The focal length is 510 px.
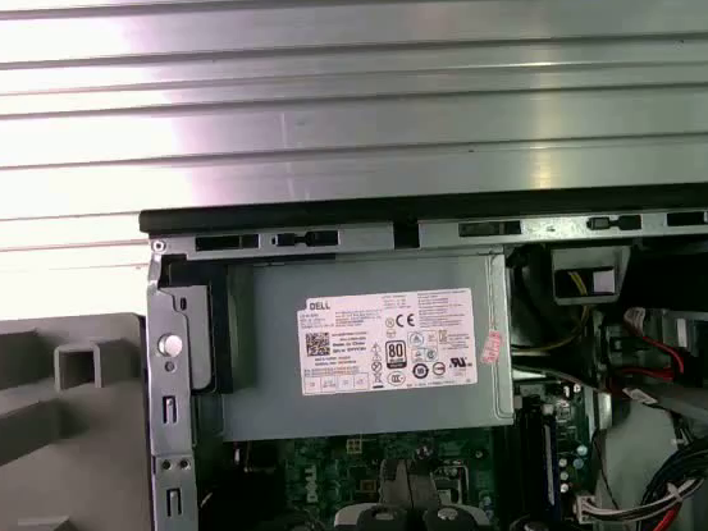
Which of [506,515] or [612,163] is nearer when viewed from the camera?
[506,515]

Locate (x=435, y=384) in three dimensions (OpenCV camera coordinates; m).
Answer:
(0.036, 0.052, 0.221)

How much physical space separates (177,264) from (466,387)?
0.443 ft

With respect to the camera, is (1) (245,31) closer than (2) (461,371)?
No

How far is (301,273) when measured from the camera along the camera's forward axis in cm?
22.4

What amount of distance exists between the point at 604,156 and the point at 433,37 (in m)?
0.161

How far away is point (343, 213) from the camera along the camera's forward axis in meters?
0.215

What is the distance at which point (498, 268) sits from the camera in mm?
223

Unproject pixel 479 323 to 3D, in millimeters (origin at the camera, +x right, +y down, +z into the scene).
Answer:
(56, 26, 222)

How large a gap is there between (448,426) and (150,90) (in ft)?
1.092

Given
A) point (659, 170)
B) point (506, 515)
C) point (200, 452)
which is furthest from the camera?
point (659, 170)

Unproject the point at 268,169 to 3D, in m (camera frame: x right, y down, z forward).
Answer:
(-0.064, -0.072, 0.389)

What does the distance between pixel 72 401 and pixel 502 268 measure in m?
0.326

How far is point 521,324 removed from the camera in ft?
1.220

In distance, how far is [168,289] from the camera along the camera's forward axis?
0.213 meters

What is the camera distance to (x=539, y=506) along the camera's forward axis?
34.6 centimetres

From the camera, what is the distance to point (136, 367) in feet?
1.231

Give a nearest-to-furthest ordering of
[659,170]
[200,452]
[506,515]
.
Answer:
[200,452] → [506,515] → [659,170]

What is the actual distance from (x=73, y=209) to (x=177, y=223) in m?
0.223

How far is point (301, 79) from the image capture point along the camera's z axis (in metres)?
0.393

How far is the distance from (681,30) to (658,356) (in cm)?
25.5

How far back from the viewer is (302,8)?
39.5 cm

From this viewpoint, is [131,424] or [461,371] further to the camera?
[131,424]
